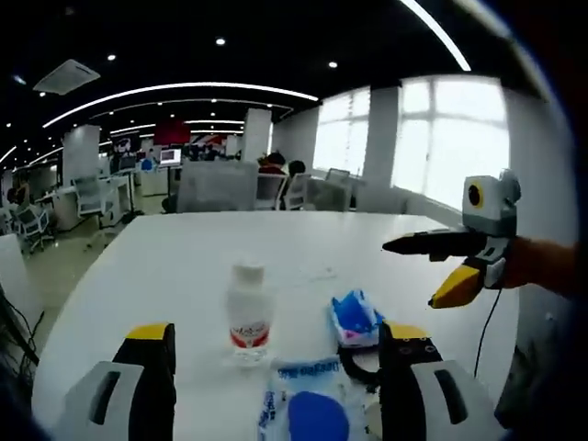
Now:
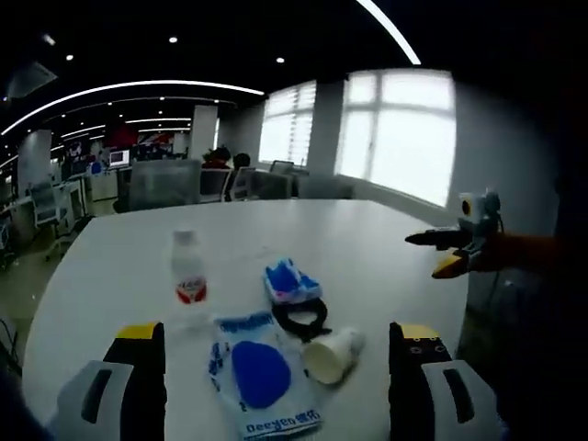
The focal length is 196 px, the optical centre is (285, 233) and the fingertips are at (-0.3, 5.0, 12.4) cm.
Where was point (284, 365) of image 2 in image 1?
[344, 421]
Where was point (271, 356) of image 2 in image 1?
[332, 410]
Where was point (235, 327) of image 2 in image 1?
[295, 373]
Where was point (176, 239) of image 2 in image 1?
[238, 273]
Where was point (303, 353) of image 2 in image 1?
[368, 409]
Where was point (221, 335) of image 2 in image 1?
[278, 382]
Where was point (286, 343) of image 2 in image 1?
[349, 394]
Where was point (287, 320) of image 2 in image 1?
[352, 365]
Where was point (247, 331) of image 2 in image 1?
[308, 378]
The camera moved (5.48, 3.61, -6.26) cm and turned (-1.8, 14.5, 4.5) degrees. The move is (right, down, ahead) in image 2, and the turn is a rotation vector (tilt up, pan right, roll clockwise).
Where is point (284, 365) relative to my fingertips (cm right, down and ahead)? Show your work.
Match in image 1: (344, 421)
Lens distortion: too large to triangulate
Depth ≈ 23.7 cm
Right of the camera ≈ -0.1 cm
Down from the camera ≈ 19.0 cm
From the fingertips = (right, down, depth) − fingertips = (-0.1, 19.0, 23.7) − (-0.3, 5.0, 12.4) = (0.2, 14.0, 11.3) cm
Between the fingers? no
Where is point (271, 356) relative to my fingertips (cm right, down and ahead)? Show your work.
Match in image 1: (332, 410)
Lens distortion: too large to triangulate
Depth ≈ 25.1 cm
Right of the camera ≈ -2.0 cm
Down from the camera ≈ 18.3 cm
From the fingertips = (right, down, depth) − fingertips = (-2.0, 18.3, 25.1) − (-0.3, 5.0, 12.4) = (-1.7, 13.3, 12.7) cm
Between the fingers? no
